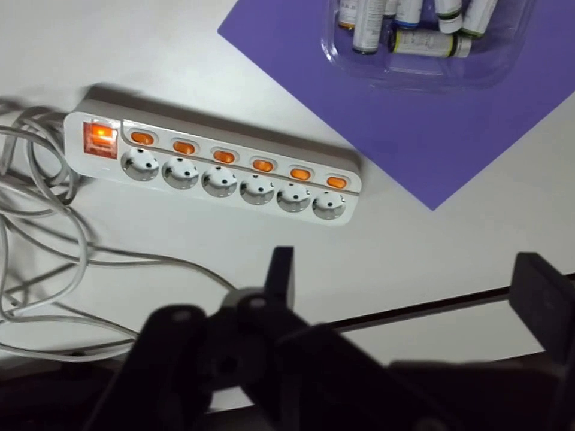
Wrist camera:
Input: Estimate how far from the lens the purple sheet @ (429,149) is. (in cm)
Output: I'd say 51 cm.
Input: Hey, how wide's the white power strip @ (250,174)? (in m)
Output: roughly 0.08 m
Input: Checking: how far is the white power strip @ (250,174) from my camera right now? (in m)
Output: It's 0.48 m away.
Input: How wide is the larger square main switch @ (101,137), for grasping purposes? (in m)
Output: 0.03 m wide.
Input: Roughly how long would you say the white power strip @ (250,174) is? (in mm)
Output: It's 312 mm long.
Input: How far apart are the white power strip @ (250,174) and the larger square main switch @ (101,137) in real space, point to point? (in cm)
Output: Looks like 15 cm.
